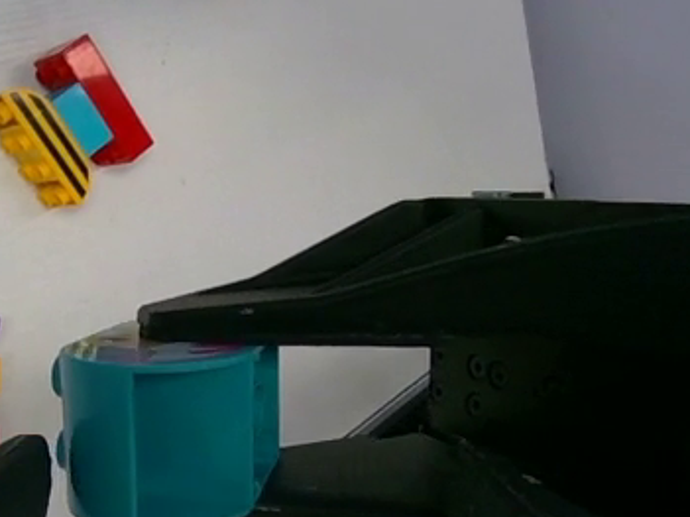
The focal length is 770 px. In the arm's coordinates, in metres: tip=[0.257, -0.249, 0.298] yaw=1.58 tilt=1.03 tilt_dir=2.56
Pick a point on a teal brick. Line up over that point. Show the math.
Teal brick: at (164, 429)
Going straight down, the gripper lands at: (241, 453)
Error right in the picture ≈ -0.018 m
Error up in the picture ≈ 0.007 m
Picture right, in the arm's axes = (cos(yaw), sin(yaw)) = (cos(1.58), sin(1.58)) = (-0.009, 1.000)
Picture up, in the arm's axes = (-sin(yaw), cos(yaw)) = (-1.000, -0.009)
Move = error right × picture right + error up × picture up = -0.018 × (-0.009, 1.000) + 0.007 × (-1.000, -0.009) = (-0.007, -0.018) m
Goal = tip + move = (0.257, -0.249) + (-0.007, -0.018) = (0.250, -0.267) m
Length of the move = √((-0.007)² + (-0.018)²) = 0.019 m
Already lined up (within 0.02 m)? 0.019 < 0.02, so yes
